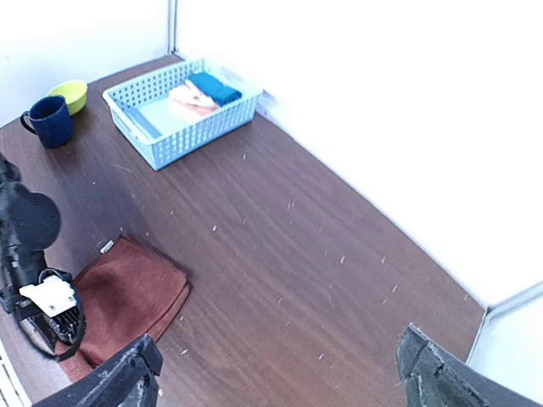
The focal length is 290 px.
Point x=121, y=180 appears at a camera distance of 476 mm.
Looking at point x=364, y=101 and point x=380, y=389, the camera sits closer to point x=380, y=389.
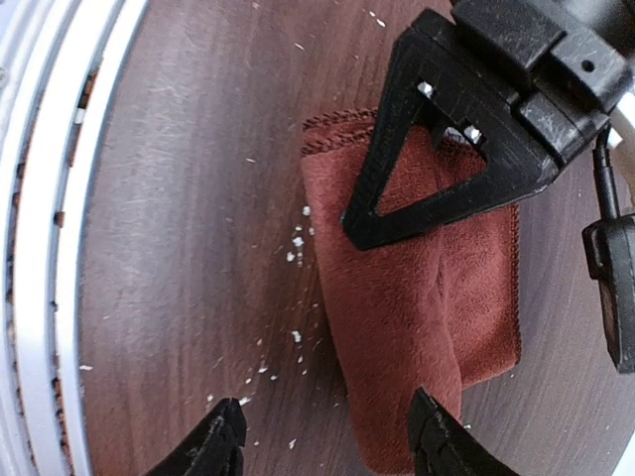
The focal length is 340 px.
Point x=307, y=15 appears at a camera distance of 152 mm.
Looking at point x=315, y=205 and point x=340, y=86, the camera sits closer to point x=315, y=205.
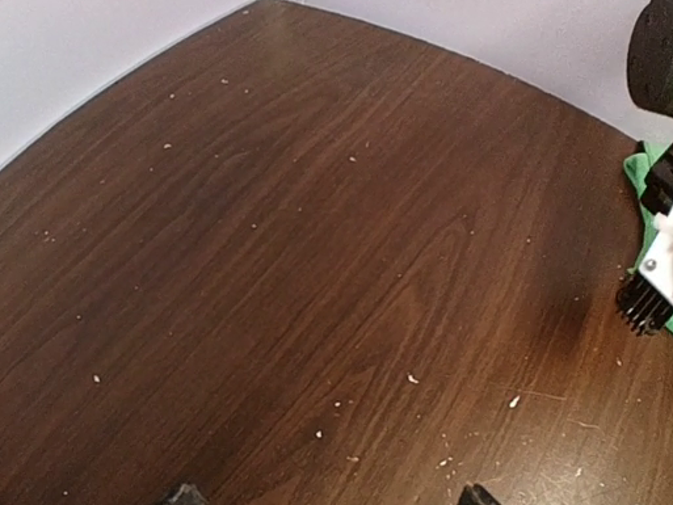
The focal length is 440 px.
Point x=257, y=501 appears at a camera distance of 216 mm.
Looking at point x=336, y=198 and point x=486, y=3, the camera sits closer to point x=336, y=198.
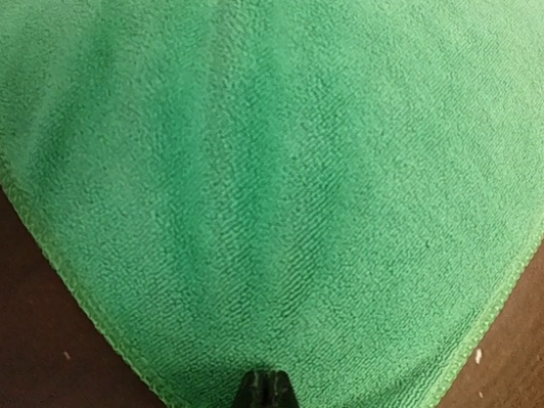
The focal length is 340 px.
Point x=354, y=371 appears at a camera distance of 93 mm.
